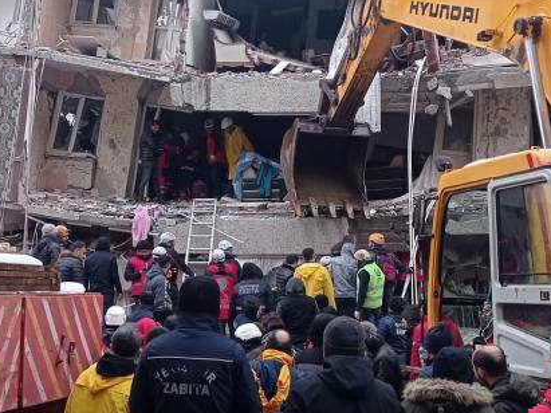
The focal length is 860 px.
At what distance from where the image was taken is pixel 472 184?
7.44 meters

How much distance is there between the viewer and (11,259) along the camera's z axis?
20.3 ft

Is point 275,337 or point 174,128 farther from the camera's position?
point 174,128

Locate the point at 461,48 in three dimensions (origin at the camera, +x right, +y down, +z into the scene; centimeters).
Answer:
(365, -310, 1712)

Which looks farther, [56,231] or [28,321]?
[56,231]

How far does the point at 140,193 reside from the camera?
732 inches

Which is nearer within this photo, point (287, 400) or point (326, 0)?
point (287, 400)

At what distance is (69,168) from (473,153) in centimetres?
853

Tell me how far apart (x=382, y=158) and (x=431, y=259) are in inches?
412

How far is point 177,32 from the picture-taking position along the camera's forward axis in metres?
17.8

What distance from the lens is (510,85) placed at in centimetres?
1594

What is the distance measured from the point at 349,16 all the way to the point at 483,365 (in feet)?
39.1

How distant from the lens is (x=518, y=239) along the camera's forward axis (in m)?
6.64

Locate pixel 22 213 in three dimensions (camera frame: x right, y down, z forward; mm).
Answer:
(-5165, 159, 17118)

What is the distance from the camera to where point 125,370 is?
530 centimetres

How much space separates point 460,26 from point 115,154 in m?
10.5

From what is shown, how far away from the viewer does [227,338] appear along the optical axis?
4.80 metres

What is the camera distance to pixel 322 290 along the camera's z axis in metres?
11.2

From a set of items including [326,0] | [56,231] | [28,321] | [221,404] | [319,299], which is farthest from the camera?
[326,0]

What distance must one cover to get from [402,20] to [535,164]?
501cm

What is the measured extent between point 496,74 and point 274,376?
11.6 m

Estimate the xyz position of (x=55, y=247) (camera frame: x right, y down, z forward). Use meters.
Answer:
(-3.27, 0.61, 12.54)

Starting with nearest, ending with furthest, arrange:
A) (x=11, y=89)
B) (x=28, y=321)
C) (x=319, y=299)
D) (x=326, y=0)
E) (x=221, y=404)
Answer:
(x=221, y=404) < (x=28, y=321) < (x=319, y=299) < (x=11, y=89) < (x=326, y=0)
